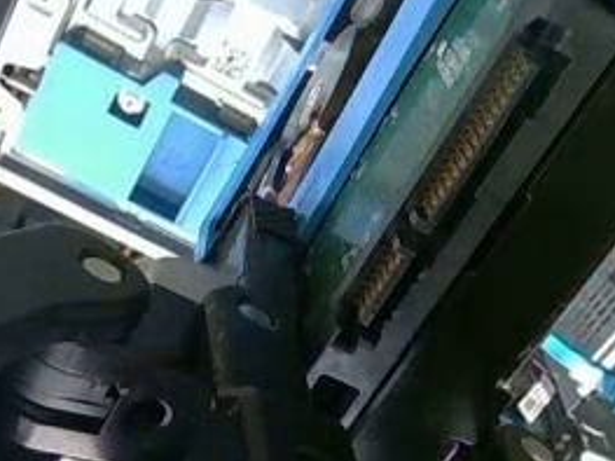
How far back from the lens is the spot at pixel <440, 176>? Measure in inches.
4.9 in
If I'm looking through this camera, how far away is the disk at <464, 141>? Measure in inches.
4.8 in
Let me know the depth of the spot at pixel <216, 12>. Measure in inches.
11.3 in
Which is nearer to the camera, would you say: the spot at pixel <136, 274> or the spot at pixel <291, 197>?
the spot at pixel <136, 274>
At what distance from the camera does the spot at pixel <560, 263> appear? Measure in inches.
4.9 in
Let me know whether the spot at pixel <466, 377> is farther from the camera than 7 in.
no
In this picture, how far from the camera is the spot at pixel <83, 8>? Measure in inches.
11.3 in
